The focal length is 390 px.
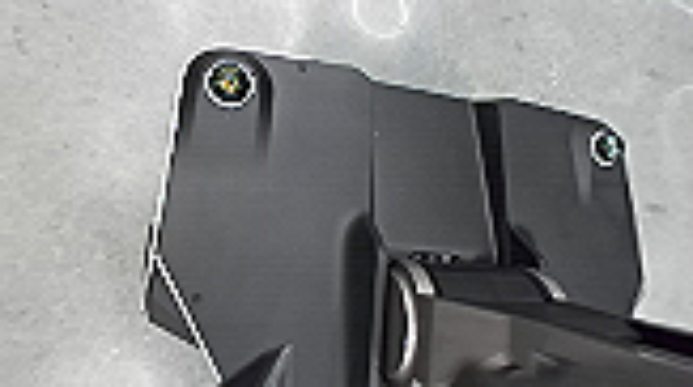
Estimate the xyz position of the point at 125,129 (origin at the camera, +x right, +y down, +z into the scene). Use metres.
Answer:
(-0.392, -0.114, 0.682)

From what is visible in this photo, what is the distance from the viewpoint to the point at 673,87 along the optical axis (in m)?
1.061

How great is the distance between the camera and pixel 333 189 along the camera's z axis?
0.439 meters

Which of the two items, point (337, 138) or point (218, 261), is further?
point (337, 138)

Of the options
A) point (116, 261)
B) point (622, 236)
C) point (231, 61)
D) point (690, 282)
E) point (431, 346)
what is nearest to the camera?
point (431, 346)

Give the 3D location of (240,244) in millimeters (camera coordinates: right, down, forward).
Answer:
(-111, 53, 402)

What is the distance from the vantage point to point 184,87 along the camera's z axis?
0.420 metres

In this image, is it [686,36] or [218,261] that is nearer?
[218,261]

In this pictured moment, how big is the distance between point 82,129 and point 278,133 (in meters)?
0.446

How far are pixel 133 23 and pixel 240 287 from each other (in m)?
0.586

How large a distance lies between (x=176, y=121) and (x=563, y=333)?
394 millimetres

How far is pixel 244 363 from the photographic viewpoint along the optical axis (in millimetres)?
376

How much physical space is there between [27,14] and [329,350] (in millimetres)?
761

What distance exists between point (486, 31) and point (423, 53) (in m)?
0.182

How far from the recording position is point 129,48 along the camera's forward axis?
69.8 centimetres

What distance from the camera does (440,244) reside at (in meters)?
0.496

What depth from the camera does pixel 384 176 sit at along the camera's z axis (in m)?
0.498

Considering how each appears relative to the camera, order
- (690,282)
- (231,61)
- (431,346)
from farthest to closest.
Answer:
(690,282)
(231,61)
(431,346)

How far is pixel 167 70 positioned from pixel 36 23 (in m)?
0.225

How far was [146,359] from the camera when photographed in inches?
25.93

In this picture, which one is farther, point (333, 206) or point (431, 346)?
point (333, 206)

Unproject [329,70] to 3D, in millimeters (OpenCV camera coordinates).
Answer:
(-21, -152, 474)

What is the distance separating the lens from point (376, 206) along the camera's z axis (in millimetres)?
481
